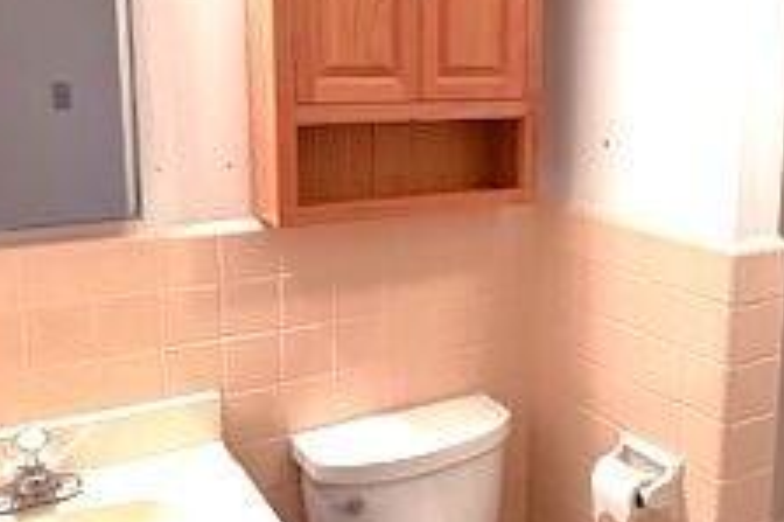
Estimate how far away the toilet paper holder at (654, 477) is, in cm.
167.5
